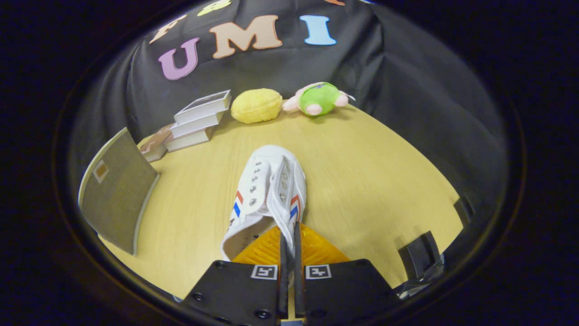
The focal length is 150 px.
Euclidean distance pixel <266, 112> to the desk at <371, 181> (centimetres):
36.2
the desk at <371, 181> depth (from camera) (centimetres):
23.3
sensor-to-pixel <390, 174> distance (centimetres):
24.1
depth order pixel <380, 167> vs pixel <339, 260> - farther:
pixel <380, 167>
